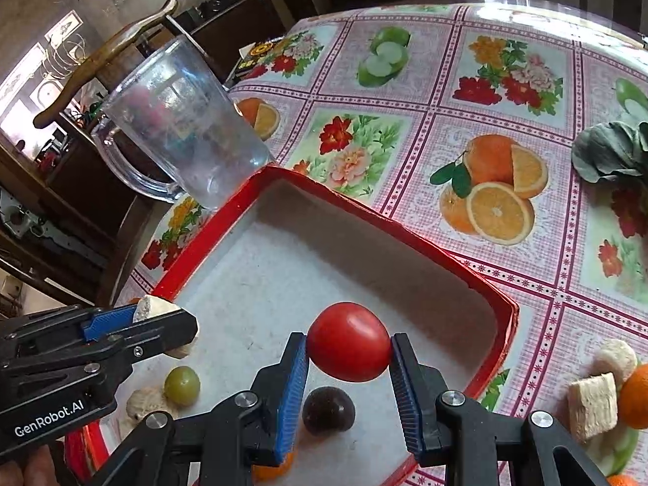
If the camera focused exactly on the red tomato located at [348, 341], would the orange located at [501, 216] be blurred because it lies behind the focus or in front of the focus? Behind the focus
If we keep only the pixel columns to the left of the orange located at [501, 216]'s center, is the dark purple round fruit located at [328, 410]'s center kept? Yes
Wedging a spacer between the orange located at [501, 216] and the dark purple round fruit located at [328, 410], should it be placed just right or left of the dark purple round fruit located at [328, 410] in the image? Right
